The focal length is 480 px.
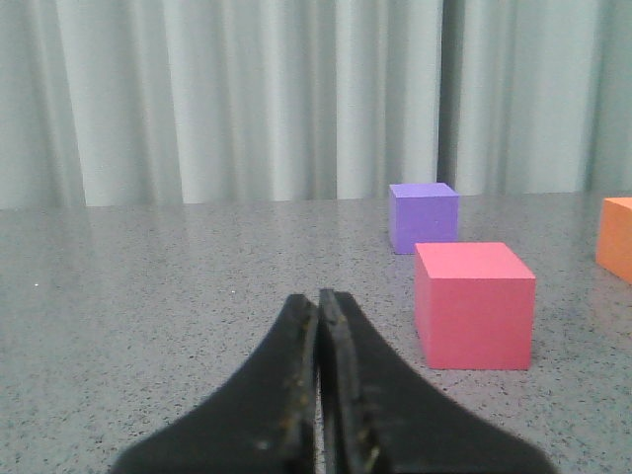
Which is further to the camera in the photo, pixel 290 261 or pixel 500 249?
pixel 290 261

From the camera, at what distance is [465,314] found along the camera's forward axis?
0.29m

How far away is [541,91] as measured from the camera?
0.69 meters

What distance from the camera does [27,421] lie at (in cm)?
26.5

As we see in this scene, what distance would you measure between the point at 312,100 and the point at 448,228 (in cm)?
32.4

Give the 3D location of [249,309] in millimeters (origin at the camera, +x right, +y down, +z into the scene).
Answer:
(-53, 75, 383)

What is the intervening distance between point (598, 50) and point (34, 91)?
0.79m

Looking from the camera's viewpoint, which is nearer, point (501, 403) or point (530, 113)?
point (501, 403)

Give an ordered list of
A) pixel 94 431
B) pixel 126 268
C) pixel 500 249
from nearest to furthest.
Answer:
pixel 94 431 → pixel 500 249 → pixel 126 268

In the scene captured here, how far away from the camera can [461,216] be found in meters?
0.61

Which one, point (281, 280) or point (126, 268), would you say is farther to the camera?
point (126, 268)

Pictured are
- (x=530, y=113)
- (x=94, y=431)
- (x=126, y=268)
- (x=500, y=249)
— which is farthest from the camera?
(x=530, y=113)

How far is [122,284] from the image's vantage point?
43.9 centimetres

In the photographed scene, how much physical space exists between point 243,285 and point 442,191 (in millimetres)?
221

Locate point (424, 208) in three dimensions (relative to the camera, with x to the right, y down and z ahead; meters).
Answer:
(0.105, -0.006, 0.476)

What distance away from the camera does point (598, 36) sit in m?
0.66

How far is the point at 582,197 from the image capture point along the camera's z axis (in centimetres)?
68.1

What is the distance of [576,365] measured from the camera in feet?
0.97

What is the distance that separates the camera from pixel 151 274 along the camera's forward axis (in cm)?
46.3

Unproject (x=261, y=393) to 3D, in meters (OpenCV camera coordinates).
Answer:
(-0.008, 0.027, 0.074)

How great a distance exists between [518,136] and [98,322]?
2.022 feet

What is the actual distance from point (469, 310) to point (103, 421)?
0.21 metres

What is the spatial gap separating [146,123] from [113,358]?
18.86 inches
